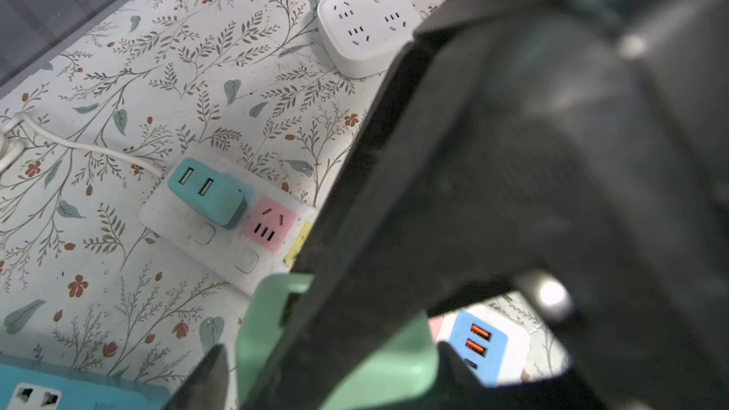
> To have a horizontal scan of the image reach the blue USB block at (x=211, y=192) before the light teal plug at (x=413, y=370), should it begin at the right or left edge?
Left
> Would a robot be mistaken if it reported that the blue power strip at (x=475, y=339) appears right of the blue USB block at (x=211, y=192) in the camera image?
No
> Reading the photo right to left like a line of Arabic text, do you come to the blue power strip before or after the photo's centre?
Before
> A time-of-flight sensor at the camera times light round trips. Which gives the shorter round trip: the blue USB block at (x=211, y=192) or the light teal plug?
The light teal plug
